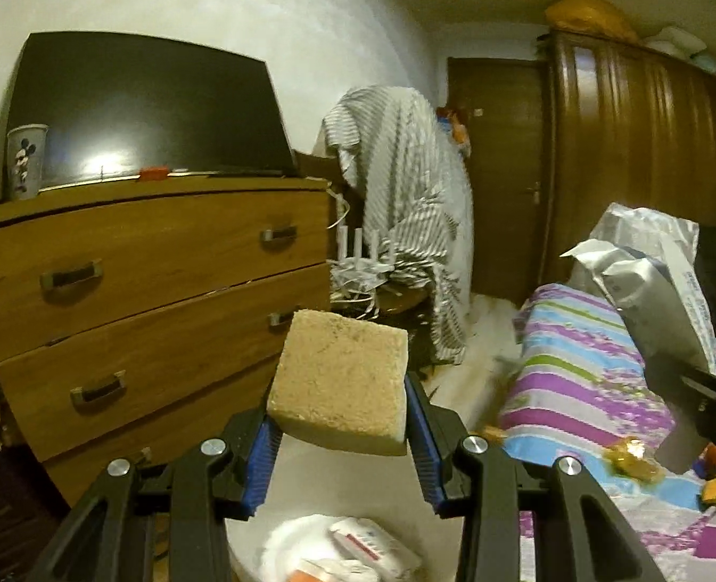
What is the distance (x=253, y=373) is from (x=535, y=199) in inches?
92.74

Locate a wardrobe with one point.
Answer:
[652, 151]

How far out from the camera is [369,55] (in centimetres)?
142.3

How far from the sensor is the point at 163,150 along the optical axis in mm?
598

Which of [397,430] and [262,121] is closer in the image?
[397,430]

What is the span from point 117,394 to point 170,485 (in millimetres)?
482

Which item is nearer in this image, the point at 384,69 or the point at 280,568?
the point at 280,568

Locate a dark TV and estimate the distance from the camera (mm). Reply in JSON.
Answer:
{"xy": [146, 108], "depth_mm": 556}

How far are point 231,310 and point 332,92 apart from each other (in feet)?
3.765

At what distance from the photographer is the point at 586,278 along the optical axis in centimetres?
146.5

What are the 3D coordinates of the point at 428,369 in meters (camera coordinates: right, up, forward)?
(0.294, -0.322, 1.302)

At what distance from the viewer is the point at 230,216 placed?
21.19 inches

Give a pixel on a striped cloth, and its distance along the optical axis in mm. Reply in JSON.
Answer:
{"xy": [407, 210], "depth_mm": 1286}

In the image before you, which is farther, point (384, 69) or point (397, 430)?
point (384, 69)

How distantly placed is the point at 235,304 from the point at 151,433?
0.960 ft

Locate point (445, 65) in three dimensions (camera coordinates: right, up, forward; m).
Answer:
(0.757, 1.916, 2.227)

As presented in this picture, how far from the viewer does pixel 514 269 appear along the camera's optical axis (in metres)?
2.376

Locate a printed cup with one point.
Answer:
[26,159]

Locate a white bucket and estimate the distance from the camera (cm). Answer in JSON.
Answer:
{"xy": [428, 545], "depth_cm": 30.5}

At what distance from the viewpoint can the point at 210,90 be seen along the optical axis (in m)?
0.712

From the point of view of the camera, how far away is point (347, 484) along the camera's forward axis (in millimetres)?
361

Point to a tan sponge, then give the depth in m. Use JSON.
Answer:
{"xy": [340, 383], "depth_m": 0.090}

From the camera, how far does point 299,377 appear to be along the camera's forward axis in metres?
0.089
